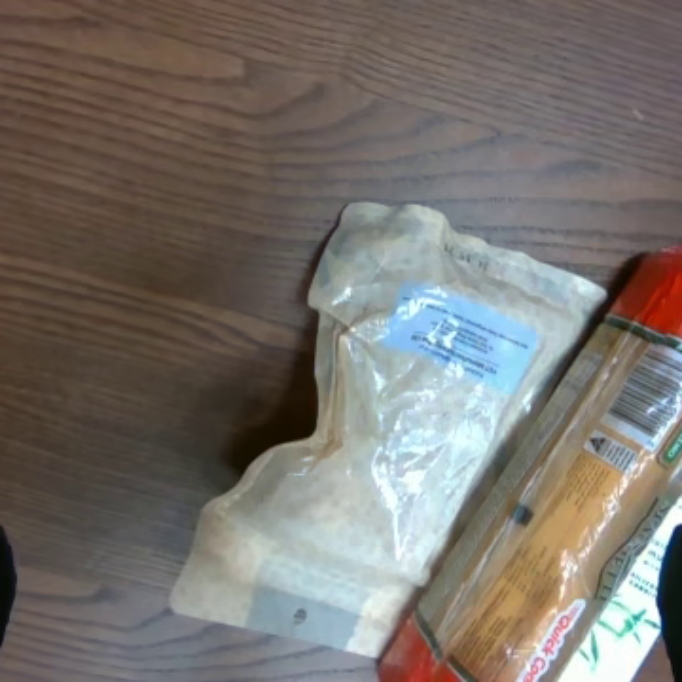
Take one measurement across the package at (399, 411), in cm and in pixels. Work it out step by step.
Real size ≈ 21.8 cm
Edges: (295, 635), (479, 241)
Apparent size = sqrt((479 - 295)^2 + (635 - 241)^2) = 435 px
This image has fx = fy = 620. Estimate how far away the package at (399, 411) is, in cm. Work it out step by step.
Depth = focal length * real size / apparent size = 620 * 21.8 / 435 = 31.1 cm
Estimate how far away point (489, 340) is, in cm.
28.9
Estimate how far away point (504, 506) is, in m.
0.30
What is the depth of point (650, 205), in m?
0.32
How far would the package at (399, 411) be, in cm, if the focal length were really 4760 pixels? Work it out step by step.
Depth = focal length * real size / apparent size = 4760 * 21.8 / 435 = 238.5 cm
